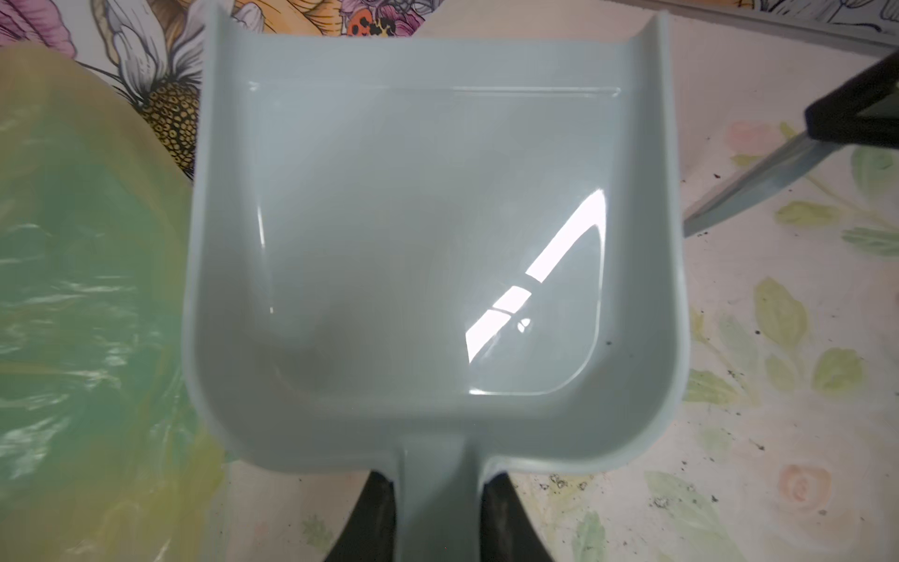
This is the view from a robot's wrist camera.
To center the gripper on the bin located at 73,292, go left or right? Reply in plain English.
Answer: Left for the bin located at 73,292.
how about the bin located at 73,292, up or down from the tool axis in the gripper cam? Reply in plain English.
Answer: Up.
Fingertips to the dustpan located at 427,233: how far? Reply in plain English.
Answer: I'd put it at 6.3 cm.
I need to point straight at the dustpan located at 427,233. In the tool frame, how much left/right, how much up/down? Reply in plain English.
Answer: Shift 0.2 cm to the left and 5.2 cm up.
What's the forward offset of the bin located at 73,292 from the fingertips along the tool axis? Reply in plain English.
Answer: It's 4.3 cm.
